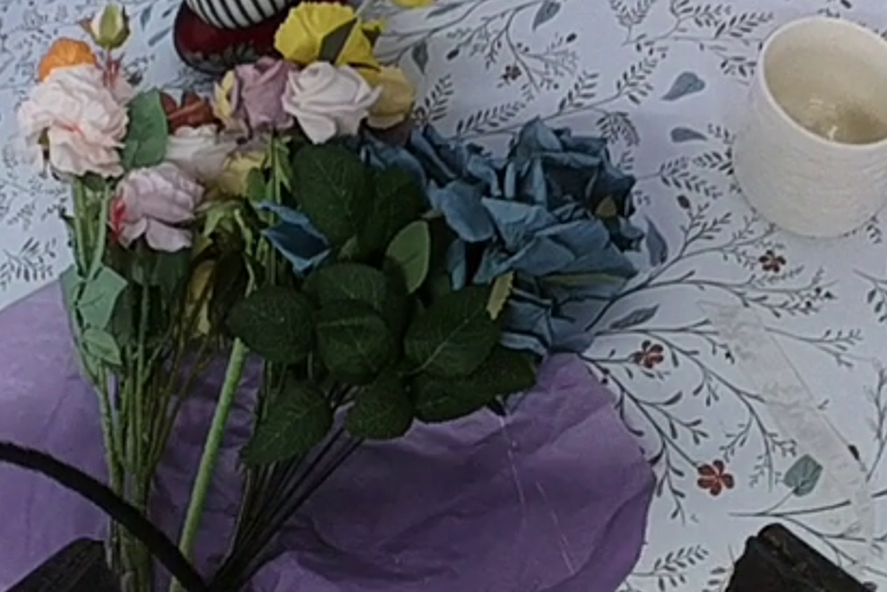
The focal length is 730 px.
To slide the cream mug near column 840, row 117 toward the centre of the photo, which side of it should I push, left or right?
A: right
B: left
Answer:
A
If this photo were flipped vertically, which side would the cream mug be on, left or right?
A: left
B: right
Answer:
B
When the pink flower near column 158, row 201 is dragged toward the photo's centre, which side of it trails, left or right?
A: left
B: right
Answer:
A
